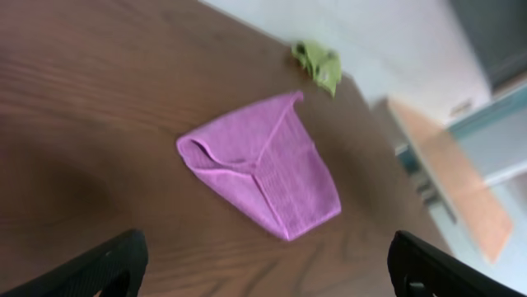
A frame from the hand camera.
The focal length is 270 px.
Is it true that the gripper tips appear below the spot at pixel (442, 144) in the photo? yes
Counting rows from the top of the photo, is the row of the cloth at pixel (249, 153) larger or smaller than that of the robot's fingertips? smaller
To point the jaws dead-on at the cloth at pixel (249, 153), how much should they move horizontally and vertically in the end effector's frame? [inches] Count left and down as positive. (1.0, 4.6)
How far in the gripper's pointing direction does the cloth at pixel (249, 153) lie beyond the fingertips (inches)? 11.7
